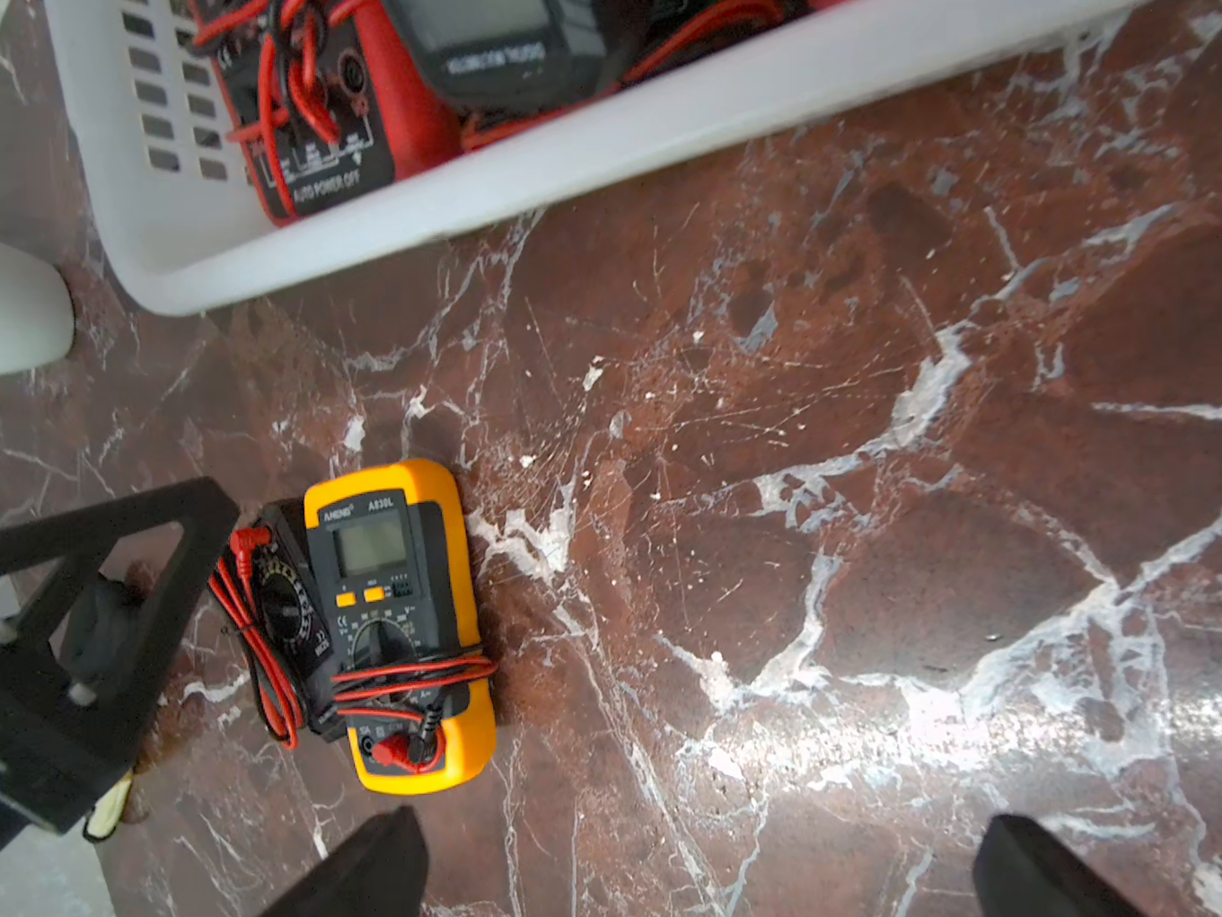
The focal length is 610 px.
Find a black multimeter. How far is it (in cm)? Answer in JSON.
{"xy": [521, 28], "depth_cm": 13.5}
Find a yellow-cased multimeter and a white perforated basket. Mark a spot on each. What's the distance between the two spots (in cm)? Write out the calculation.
Yellow-cased multimeter: at (389, 551), depth ≈ 27.9 cm
White perforated basket: at (892, 24), depth ≈ 9.4 cm
Gap across the image ≈ 19.5 cm
Depth gap = 27.9 - 9.4 = 18.5 cm
Distance = sqrt(gap across the image^2 + depth gap^2) = sqrt(19.5^2 + 18.5^2) = 26.9 cm
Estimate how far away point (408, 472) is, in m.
0.27
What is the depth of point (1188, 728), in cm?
18.0
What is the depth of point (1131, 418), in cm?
17.5
